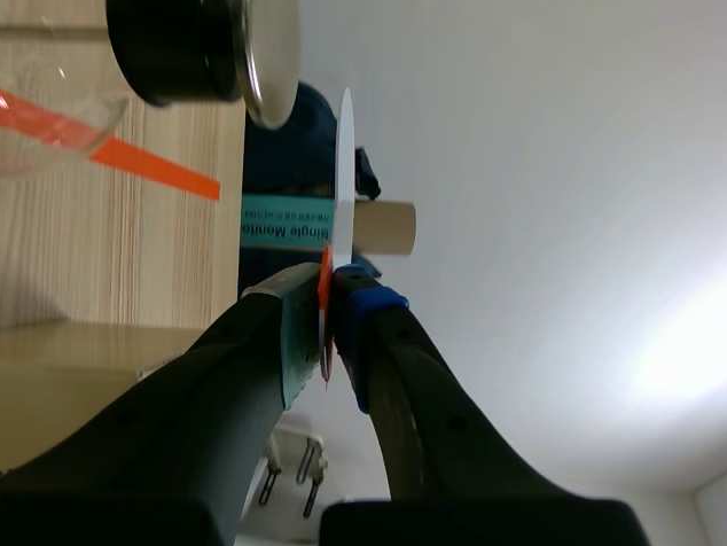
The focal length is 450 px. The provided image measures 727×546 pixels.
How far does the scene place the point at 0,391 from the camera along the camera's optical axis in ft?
0.535

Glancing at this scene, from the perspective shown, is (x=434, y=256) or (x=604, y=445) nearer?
(x=434, y=256)

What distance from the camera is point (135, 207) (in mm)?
318

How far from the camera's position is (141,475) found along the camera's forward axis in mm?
55

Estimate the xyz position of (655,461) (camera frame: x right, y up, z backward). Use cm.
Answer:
(130.7, -84.6, -196.2)

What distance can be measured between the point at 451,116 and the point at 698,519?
235.4 cm

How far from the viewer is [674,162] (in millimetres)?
991

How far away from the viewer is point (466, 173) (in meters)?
1.076

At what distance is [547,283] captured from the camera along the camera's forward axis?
4.226ft

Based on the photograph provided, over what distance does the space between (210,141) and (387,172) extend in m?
0.714

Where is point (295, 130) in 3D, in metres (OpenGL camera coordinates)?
(-0.090, 0.188, -0.590)

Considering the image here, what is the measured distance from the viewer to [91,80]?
0.449 feet

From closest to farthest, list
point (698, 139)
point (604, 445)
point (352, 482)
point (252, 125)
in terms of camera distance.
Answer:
1. point (252, 125)
2. point (698, 139)
3. point (604, 445)
4. point (352, 482)

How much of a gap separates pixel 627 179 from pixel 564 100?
264mm

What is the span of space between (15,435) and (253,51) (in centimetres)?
15.9

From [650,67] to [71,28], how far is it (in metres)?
1.051

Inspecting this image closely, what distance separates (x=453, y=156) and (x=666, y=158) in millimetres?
478

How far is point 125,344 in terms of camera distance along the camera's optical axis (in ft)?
0.668

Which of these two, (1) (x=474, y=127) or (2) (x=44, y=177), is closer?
(2) (x=44, y=177)

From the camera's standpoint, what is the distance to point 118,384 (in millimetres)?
158

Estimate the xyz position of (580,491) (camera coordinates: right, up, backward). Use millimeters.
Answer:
(1106, -1114, -2244)

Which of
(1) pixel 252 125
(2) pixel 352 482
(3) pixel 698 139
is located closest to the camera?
(1) pixel 252 125
